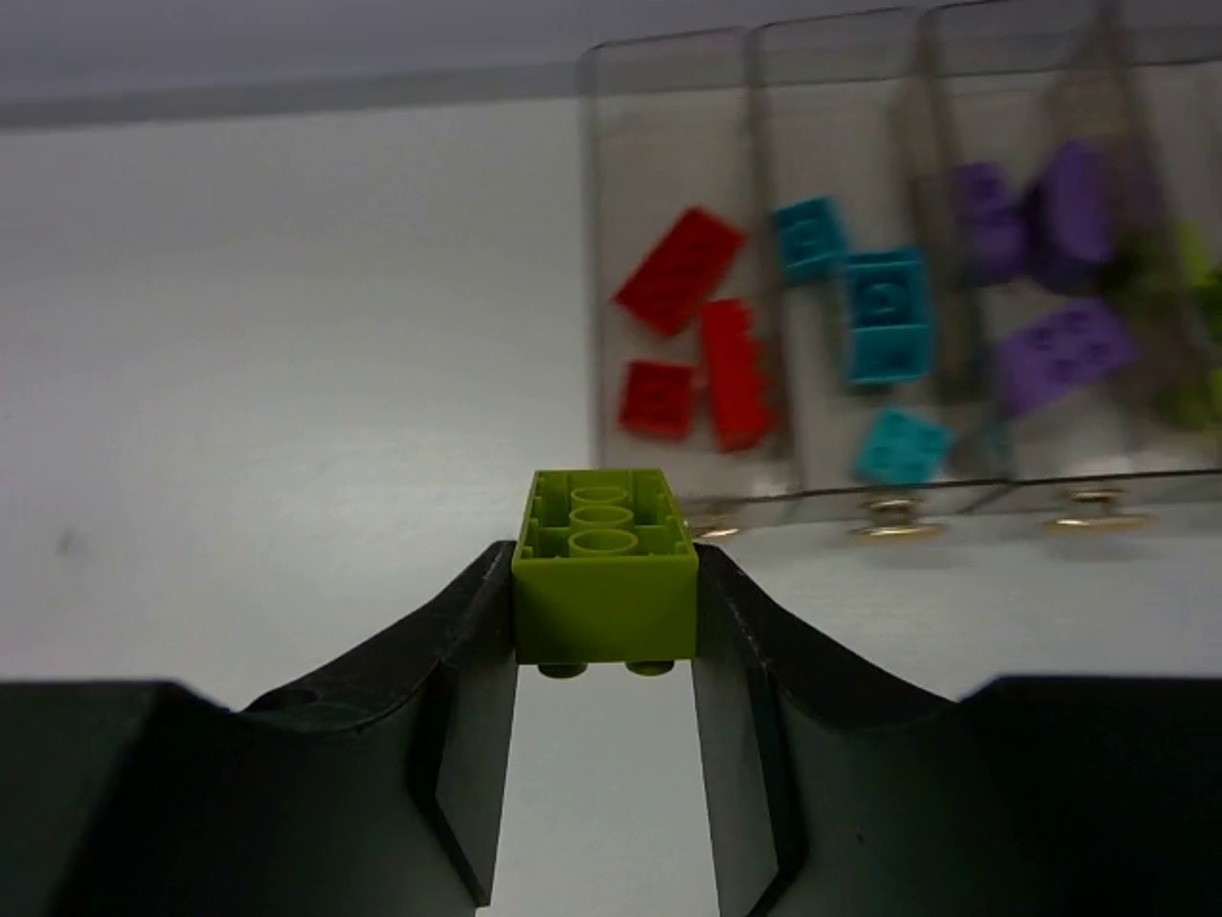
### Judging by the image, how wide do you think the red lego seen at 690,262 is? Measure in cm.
roughly 3.4 cm

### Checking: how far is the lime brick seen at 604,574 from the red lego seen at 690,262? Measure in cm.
roughly 26.2 cm

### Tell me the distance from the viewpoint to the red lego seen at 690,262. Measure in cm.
roughly 35.9 cm

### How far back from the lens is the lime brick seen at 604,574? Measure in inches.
roughly 4.9 in

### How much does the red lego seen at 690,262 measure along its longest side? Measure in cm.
roughly 6.3 cm

